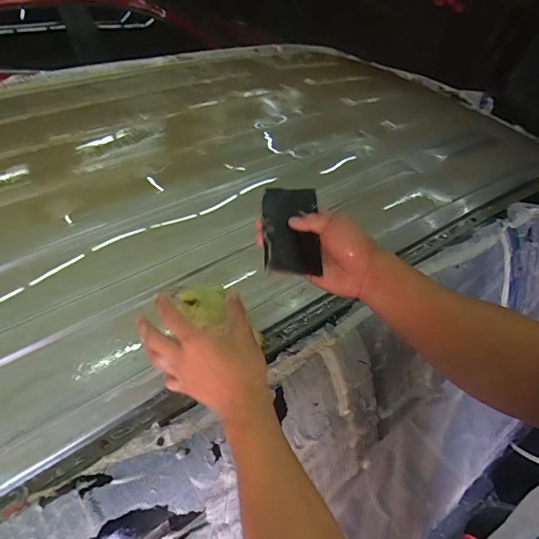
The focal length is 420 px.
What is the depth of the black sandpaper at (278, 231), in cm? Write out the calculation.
Edges: (289, 188), (293, 274)
Real size ≈ 10.4 cm
Size in pixels = √((293 - 289)² + (274 - 188)²) = 86 px
Depth = focal length × real size / size in pixels = 420 × 10.4 / 86 = 50.8 cm
